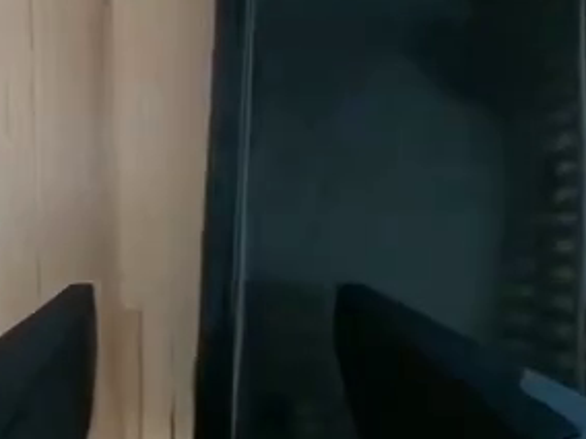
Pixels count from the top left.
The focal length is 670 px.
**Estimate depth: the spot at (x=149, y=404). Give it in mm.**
Approximately 138 millimetres.

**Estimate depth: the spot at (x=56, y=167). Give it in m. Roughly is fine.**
Approximately 0.13 metres.

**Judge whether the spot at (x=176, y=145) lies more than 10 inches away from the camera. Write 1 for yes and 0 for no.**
0

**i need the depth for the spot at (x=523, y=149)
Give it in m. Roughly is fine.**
Approximately 0.16 metres.

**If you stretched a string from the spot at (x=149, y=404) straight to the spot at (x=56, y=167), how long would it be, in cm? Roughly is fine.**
Approximately 5 centimetres.

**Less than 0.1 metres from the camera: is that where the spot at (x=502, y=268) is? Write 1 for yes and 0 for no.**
0

